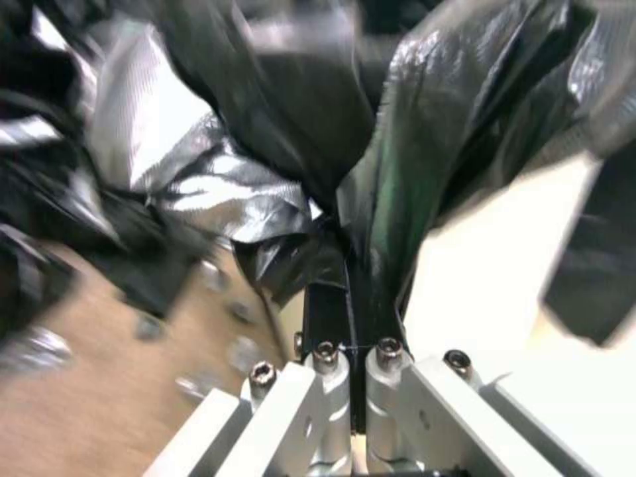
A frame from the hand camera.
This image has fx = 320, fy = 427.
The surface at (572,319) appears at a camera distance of 0.294 m.
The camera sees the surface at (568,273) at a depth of 0.292 m.
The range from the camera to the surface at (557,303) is 0.298 m.
